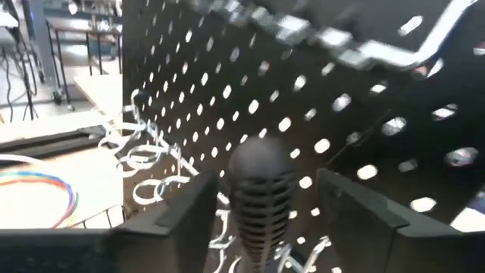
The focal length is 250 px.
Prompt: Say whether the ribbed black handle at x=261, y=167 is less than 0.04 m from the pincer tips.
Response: yes

